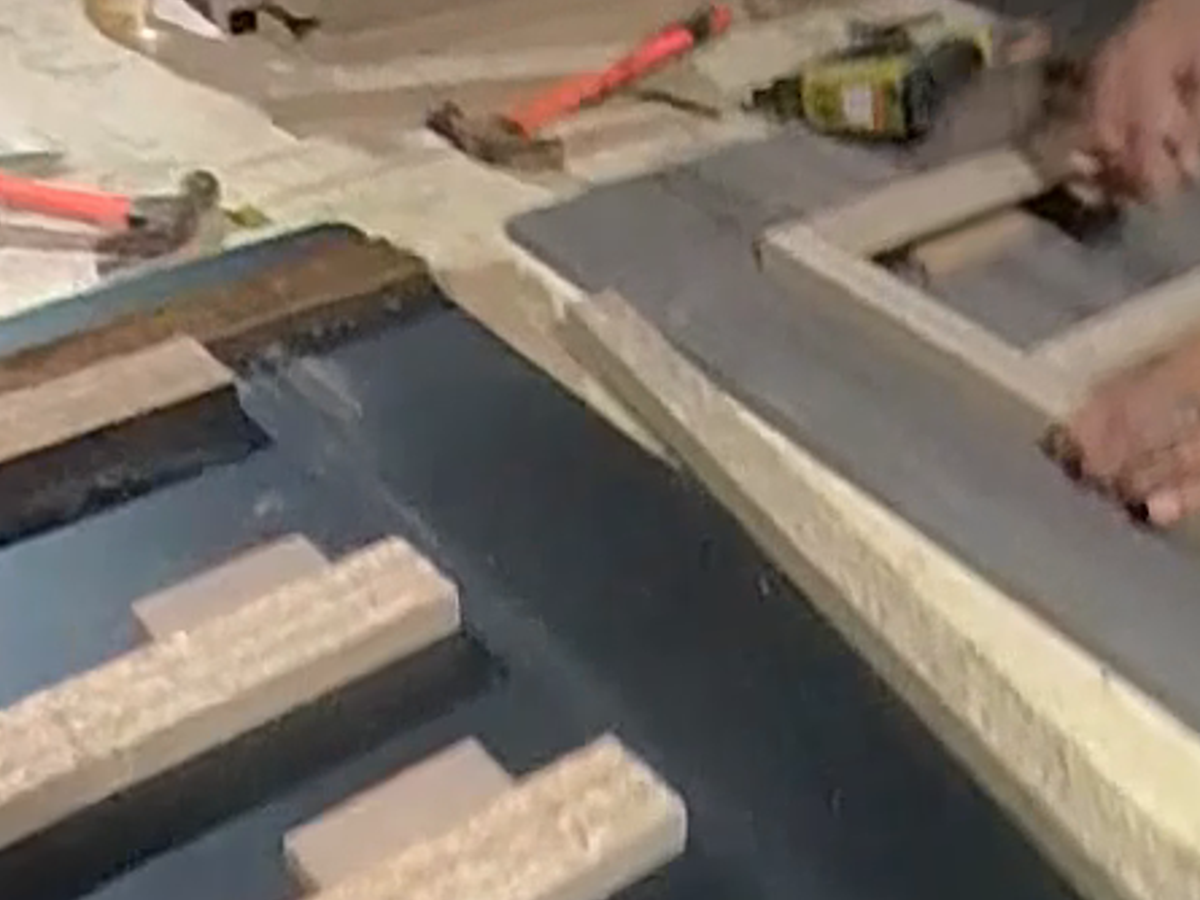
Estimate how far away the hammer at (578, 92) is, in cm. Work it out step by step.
Edges: (429, 129), (732, 17)
Actual size across the view ≈ 24.1 cm
Apparent size = √((732 − 429)² + (129 − 17)²) = 323 px
Focal length ≈ 1540 px
Distance from the camera = focal length × actual size ÷ apparent size = 1540 × 24.1 ÷ 323 = 114.9 cm
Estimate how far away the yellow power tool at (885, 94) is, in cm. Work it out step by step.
Edges: (753, 100), (988, 53)
Actual size across the view ≈ 16.8 cm
Apparent size = √((988 − 753)² + (100 − 53)²) = 240 px
Distance from the camera = focal length × actual size ÷ apparent size = 1540 × 16.8 ÷ 240 = 107.8 cm
